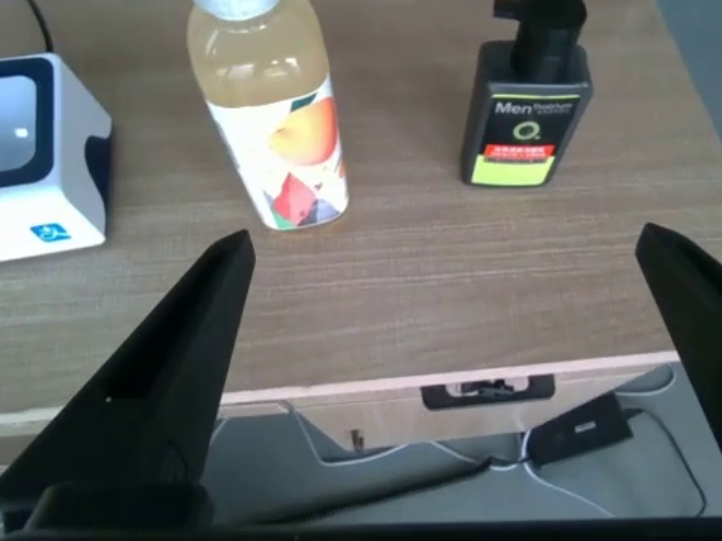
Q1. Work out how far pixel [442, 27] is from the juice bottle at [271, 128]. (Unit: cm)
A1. 25.5

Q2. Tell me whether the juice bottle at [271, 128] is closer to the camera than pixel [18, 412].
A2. yes

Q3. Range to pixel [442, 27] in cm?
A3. 42.7

